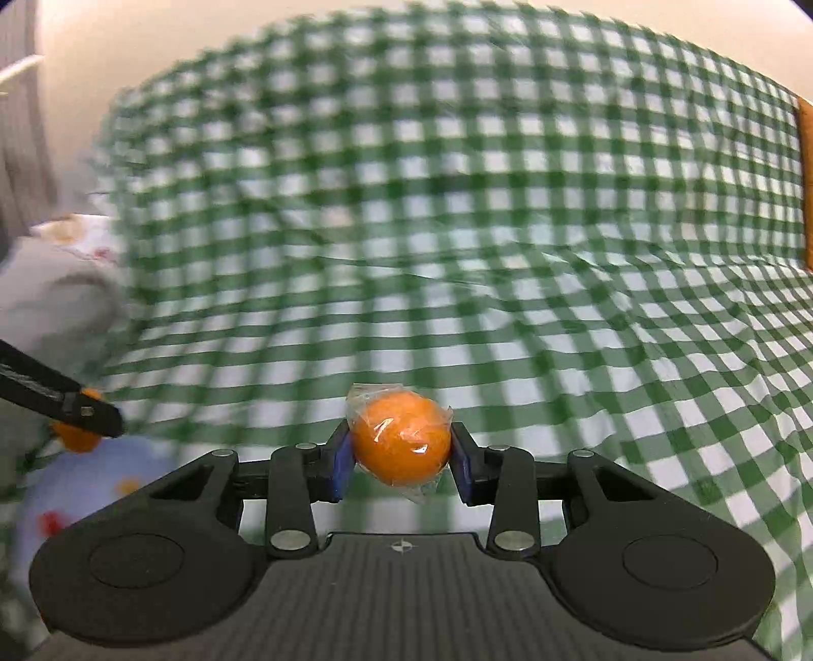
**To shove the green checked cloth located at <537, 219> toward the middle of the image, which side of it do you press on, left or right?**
Right.

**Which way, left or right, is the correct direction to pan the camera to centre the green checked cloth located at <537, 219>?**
Right.

